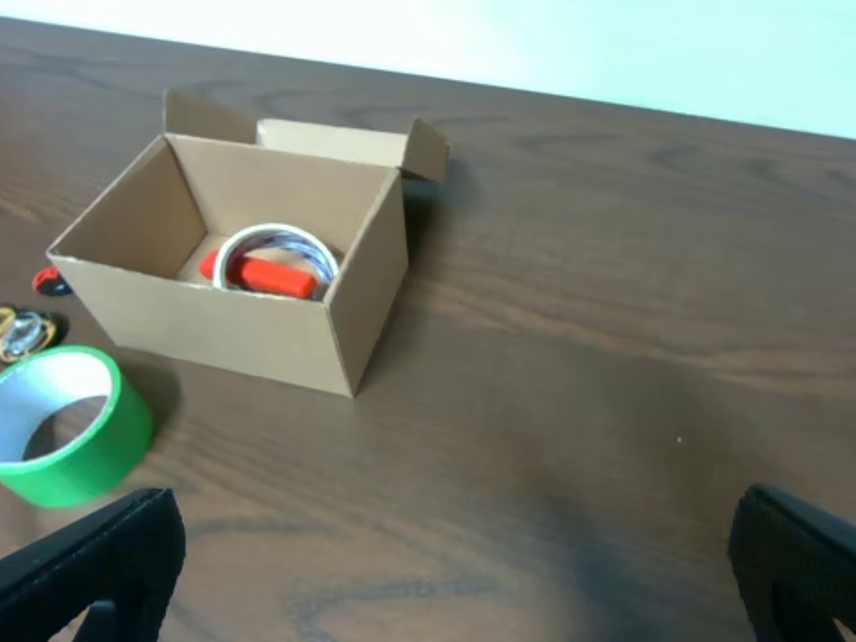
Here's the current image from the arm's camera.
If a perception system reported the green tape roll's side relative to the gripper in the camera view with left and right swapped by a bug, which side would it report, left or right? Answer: right
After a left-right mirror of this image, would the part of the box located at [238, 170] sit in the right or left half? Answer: right
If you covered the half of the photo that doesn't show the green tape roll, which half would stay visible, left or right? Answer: left
